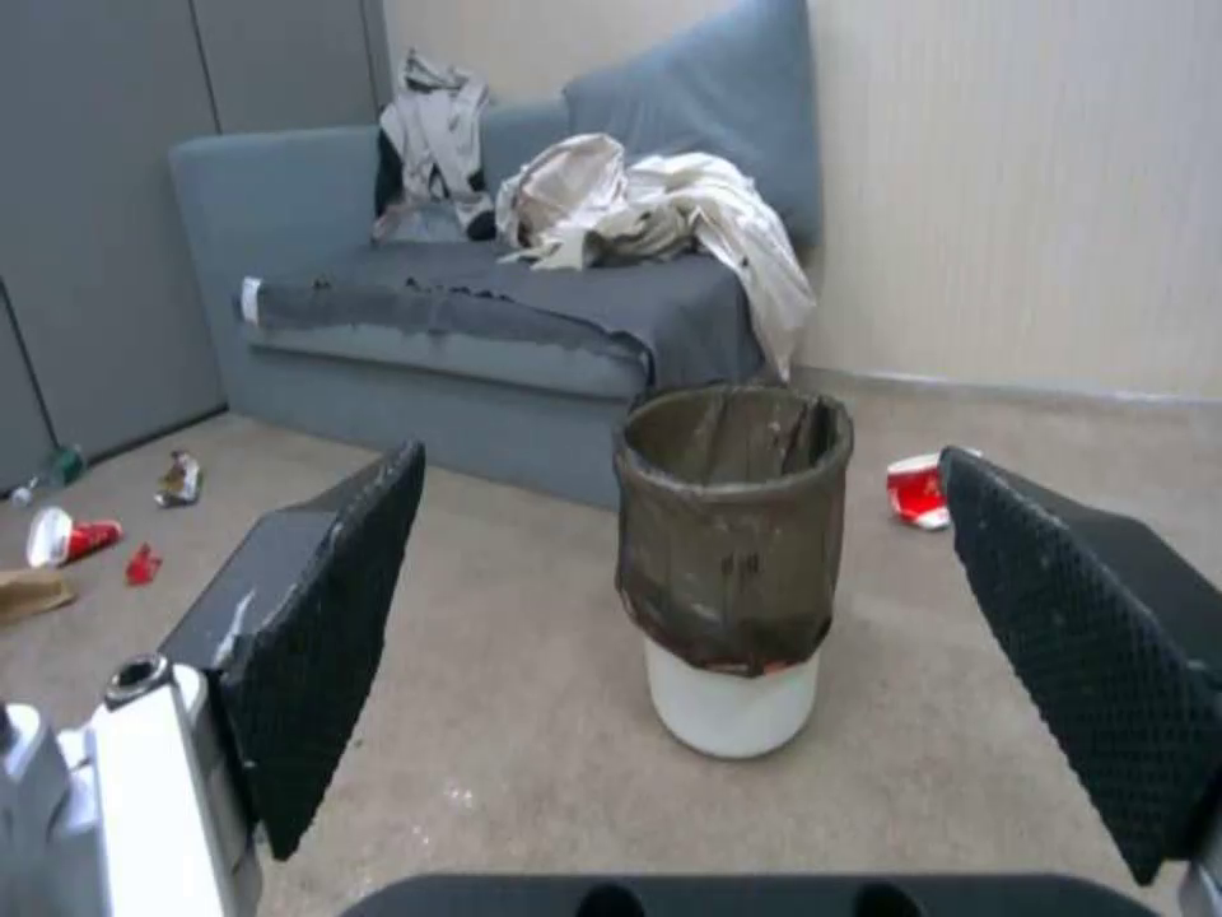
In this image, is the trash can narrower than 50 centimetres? Yep.
